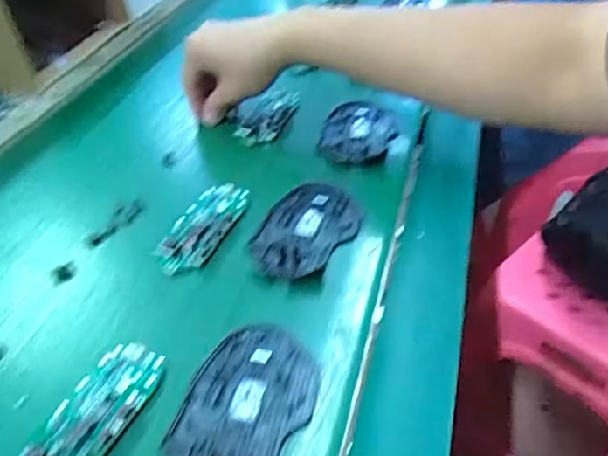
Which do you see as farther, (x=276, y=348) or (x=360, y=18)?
(x=360, y=18)

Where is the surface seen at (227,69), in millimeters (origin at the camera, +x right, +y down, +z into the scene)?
(-71, -148, 497)

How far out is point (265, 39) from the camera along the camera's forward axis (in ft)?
1.52

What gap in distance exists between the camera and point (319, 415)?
0.30 metres

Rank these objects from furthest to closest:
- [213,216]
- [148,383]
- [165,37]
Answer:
[165,37]
[213,216]
[148,383]

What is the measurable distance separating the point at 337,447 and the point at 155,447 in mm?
99

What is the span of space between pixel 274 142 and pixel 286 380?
0.27 meters

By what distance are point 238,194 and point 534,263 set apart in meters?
0.49

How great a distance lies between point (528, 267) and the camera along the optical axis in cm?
75.5

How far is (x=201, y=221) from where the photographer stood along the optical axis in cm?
43.0

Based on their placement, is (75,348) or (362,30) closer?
(75,348)

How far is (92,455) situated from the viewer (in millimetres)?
285

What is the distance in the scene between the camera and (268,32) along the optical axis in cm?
46.0

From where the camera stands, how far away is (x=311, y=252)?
39.7cm

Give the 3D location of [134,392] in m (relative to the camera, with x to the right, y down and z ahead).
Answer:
(-0.101, 0.098, 0.317)

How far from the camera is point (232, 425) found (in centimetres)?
29.8

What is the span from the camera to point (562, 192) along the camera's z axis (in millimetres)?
1045

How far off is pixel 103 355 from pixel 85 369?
0.01 metres

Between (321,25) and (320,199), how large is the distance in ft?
0.48

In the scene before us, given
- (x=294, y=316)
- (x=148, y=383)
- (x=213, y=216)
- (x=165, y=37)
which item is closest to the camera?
(x=148, y=383)

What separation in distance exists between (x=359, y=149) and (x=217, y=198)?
14.3 centimetres

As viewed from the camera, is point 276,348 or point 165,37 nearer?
point 276,348

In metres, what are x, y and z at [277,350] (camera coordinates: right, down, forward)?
(-0.017, 0.077, 0.335)
